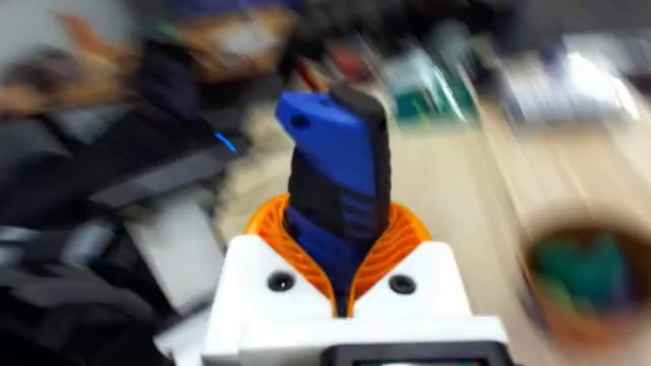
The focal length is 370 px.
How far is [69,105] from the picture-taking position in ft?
5.055

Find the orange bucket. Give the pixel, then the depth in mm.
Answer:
[585,280], 390 mm

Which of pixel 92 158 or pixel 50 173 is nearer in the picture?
pixel 92 158

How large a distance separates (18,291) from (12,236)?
0.083 m

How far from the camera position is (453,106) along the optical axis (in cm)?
74.5

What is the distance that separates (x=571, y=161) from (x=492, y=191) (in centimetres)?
13.2

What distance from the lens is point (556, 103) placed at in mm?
655

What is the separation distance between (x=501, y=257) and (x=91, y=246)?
1.648 ft

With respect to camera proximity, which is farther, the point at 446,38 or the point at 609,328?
the point at 446,38

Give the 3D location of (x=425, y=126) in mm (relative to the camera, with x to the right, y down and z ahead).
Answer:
(186, -100, 723)

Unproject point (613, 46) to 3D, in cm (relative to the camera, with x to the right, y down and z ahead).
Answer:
(60.8, -28.3, 79.6)

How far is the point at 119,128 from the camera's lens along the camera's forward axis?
105.5 cm

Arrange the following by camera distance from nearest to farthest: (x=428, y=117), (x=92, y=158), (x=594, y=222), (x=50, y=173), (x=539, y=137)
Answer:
(x=594, y=222)
(x=539, y=137)
(x=428, y=117)
(x=92, y=158)
(x=50, y=173)

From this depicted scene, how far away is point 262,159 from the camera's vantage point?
30.09 inches

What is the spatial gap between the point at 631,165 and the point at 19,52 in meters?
2.925

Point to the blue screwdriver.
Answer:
[339,173]

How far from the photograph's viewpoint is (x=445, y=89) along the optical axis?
0.790 m

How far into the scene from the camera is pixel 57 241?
42.5 centimetres

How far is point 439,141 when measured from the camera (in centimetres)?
68.4
